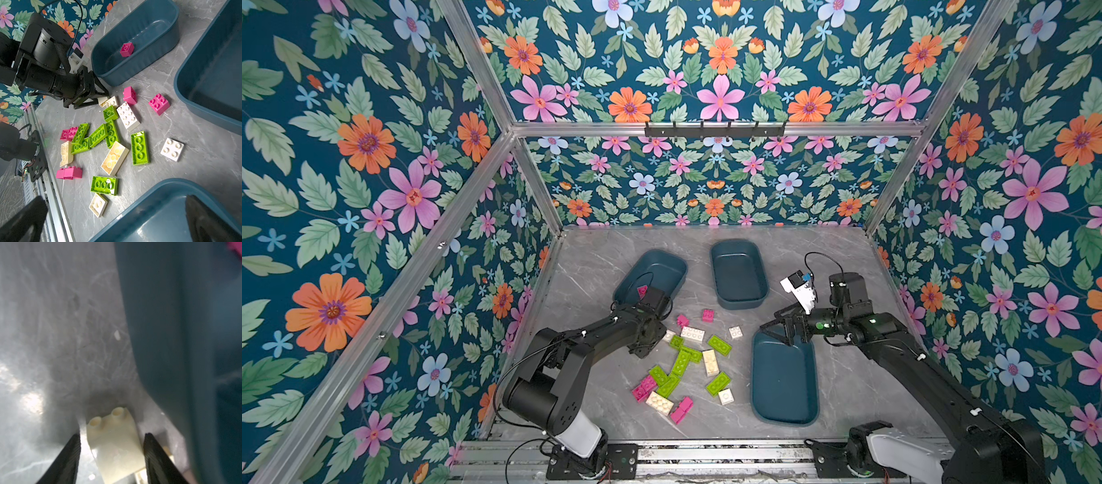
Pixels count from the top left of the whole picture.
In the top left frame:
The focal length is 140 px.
- To get my fingers lined up with the single pink brick near (126, 49), which way and how far do I move sideways? Report lengths in cm. Reply in plain English.
- Roughly 4.5 cm to the right for the single pink brick near (126, 49).
- Still short of the single pink brick near (126, 49) after the jaws advance 28 cm straight ahead? Write 1 for yes and 0 for no.
- 1
- Quick one: in the hand's frame, is the single pink brick near (126, 49) up or down from the tool line, and how far? Report lengths in cm. Tell me briefly.
- Estimate: 7.9 cm up.
